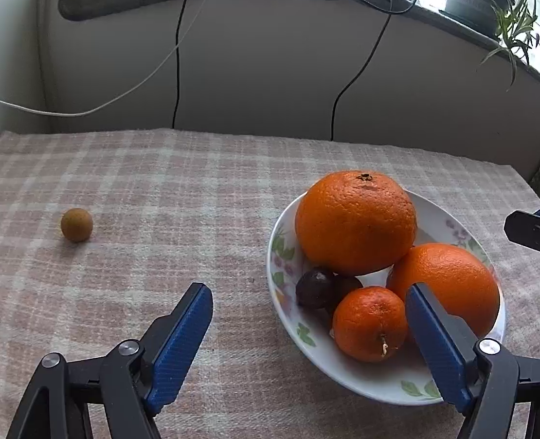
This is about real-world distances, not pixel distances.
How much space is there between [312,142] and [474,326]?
263 mm

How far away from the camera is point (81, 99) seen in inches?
14.84

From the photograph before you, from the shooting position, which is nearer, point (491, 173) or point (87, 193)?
point (87, 193)

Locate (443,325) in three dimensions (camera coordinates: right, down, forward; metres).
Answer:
(0.053, 0.034, 0.077)

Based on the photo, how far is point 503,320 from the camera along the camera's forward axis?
0.498ft

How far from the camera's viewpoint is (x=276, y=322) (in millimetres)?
180

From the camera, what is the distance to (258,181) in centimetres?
27.2

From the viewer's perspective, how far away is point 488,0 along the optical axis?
0.318 metres

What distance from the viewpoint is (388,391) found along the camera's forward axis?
125 mm

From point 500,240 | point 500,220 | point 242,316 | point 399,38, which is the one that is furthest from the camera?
point 399,38

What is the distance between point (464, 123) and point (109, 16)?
0.641m

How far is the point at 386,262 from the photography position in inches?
6.21

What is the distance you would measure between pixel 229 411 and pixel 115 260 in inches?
4.94

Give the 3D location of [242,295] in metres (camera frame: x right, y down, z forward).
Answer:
(-0.019, 0.049, 0.190)

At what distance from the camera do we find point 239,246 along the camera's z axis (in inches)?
8.53

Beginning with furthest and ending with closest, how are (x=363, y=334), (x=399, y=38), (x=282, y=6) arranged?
(x=399, y=38), (x=282, y=6), (x=363, y=334)

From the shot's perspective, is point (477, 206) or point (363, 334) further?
point (477, 206)

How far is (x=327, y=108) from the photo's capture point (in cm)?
42.8

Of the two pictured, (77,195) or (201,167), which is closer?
(77,195)

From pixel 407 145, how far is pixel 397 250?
415mm

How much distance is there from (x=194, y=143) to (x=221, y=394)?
239 millimetres

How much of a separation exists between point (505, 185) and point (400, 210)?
354mm

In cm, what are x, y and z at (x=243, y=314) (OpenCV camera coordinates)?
(-1.8, 5.9, 18.0)
